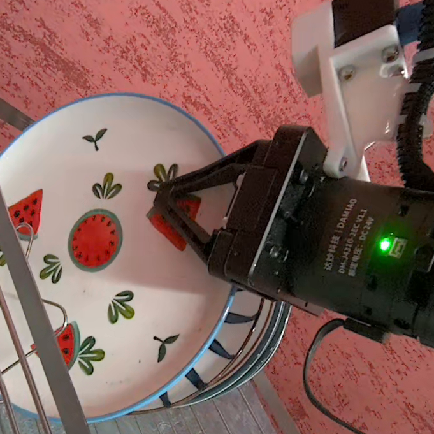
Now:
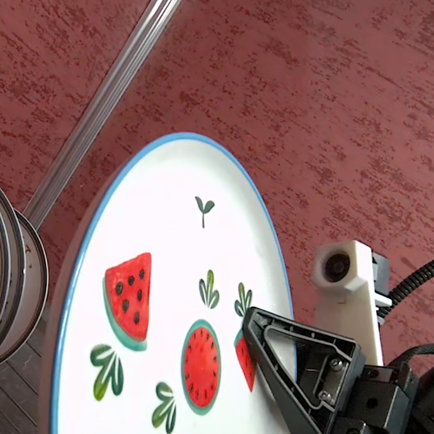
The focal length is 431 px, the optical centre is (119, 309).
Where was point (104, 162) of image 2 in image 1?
hidden
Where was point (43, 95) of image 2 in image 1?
hidden
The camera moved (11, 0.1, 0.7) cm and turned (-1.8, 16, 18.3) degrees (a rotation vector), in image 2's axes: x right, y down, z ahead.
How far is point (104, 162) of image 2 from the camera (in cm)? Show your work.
Match in image 1: hidden, so can't triangulate
Estimated depth ≈ 87.7 cm
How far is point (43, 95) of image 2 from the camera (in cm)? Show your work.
Match in image 1: hidden, so can't triangulate
Estimated depth ≈ 74.9 cm
